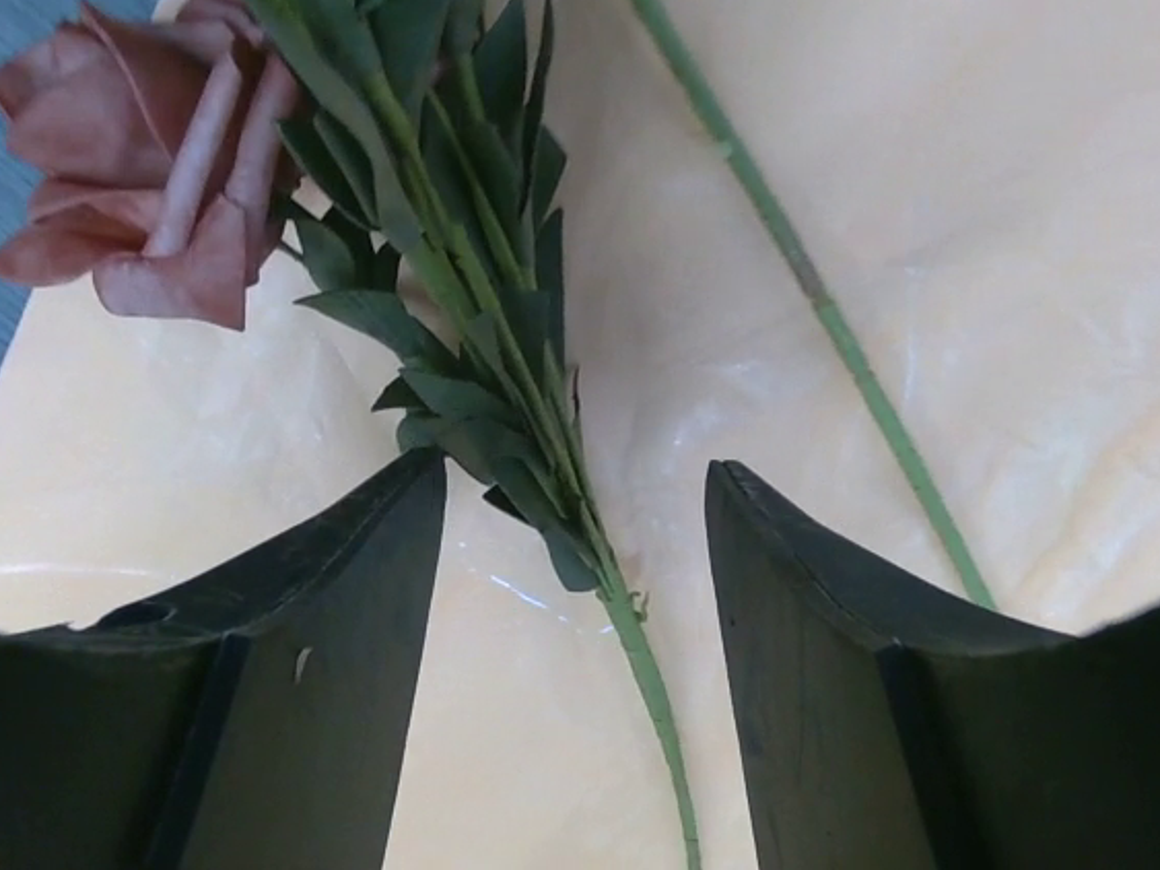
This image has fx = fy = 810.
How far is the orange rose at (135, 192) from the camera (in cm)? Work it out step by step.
Actual span ≈ 4.2 cm
Endpoints: (126, 314), (148, 24)
Span in pixels = √((148 − 126)² + (314 − 24)²) = 291 px
Distance from the camera = focal length × actual span ÷ span in pixels = 810 × 4.2 ÷ 291 = 11.7 cm
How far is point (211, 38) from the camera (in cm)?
11.4
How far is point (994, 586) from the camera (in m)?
0.22
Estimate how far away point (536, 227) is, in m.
0.16
